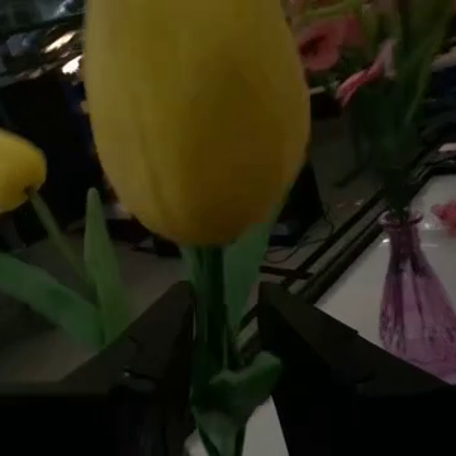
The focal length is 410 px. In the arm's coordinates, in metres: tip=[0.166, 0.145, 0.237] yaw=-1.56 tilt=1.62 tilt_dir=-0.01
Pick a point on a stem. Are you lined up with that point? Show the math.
Stem: pixel (208, 316)
Where the gripper would land if lowered straight down: below the picture
Gap right in the picture ~ -0.004 m
Gap up in the picture ~ -0.015 m, after correcting for the viewing angle (in raw pixels, the point is above the landing spot)
Picture right, in the arm's axes = (cos(yaw), sin(yaw)) = (cos(-1.56), sin(-1.56)) = (0.011, -1.000)
Picture up, in the arm's axes = (-sin(yaw), cos(yaw)) = (1.000, 0.011)
Move = gap right * picture right + gap up * picture up = -0.004 * (0.011, -1.000) + (-0.015) * (1.000, 0.011) = (-0.015, 0.004) m
Target = tip + move = (0.166, 0.145) + (-0.015, 0.004) = (0.151, 0.149) m
Distance to move = sqrt((-0.015)**2 + 0.004**2) = 0.016 m
Lined up (within 0.02 m)? 0.016 < 0.02, so yes
